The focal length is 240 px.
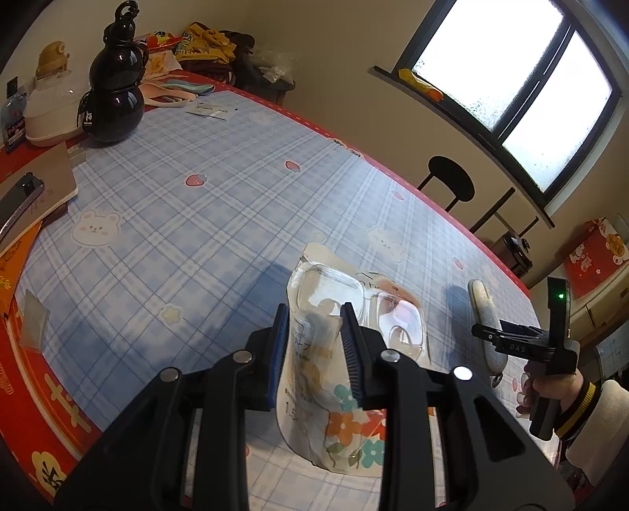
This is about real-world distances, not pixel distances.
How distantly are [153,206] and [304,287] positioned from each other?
0.210 m

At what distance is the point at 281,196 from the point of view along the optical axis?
0.318m

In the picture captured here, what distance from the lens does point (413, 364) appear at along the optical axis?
0.069m

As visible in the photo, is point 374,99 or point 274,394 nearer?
point 274,394

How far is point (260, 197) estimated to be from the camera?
0.990 ft

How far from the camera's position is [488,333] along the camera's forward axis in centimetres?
24.5

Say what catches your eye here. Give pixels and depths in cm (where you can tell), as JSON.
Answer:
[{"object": "blue plaid tablecloth", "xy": [196, 236], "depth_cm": 22.9}, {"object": "white plastic package", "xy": [333, 424], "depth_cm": 9.9}, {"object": "small clear wrapper", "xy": [35, 321]}, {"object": "phone", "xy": [23, 196]}, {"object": "black gourd-shaped bottle", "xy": [116, 99]}, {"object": "white container", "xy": [50, 114]}]

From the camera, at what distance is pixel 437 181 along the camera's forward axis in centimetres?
123.8

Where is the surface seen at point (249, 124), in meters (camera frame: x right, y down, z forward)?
(-0.128, -0.251, 0.418)

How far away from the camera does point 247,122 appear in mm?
420

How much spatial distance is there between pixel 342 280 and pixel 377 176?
15.69 inches

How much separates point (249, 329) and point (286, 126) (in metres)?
0.431

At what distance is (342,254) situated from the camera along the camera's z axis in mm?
298

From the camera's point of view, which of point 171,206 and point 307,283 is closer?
point 307,283

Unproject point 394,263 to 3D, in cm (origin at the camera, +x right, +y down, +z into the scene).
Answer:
(11.3, 1.7, 33.0)

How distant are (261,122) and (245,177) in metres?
0.208

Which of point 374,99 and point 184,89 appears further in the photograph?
point 374,99

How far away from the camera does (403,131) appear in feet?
3.581
